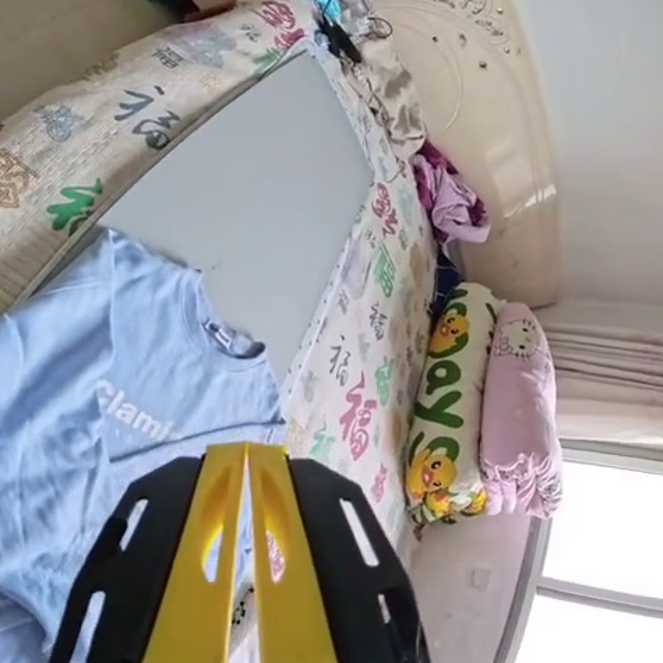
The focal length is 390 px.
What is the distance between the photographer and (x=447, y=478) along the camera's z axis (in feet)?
4.175

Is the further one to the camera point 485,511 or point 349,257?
point 485,511

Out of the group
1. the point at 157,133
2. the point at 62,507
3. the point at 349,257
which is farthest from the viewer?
the point at 349,257

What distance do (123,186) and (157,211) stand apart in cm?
5.9

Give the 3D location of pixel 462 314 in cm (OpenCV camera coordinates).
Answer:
(55.0, -8.6, 164.8)

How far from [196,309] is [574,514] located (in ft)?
6.784

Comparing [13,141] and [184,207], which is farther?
[184,207]

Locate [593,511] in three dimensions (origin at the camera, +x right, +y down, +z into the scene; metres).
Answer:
(1.406, 0.795, 1.670)

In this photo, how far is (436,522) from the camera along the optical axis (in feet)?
5.544

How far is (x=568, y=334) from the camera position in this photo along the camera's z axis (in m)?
1.972

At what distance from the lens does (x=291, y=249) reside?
31.46 inches

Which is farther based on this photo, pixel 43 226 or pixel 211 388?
pixel 211 388

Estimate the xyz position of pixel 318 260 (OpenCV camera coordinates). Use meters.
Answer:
(-0.025, -0.161, 0.897)

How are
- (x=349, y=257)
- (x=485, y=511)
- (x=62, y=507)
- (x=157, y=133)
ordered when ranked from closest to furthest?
(x=62, y=507) < (x=157, y=133) < (x=349, y=257) < (x=485, y=511)

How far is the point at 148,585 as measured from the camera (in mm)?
59

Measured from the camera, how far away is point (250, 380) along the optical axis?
64.6cm

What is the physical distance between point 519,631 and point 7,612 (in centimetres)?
190.0

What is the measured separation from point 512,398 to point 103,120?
4.516ft

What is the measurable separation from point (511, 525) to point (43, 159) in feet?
6.538

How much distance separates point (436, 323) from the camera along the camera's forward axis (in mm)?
1743

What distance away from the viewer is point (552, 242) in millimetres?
2009

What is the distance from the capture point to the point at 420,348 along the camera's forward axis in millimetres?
1592

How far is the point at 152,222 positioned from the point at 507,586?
183.7 centimetres
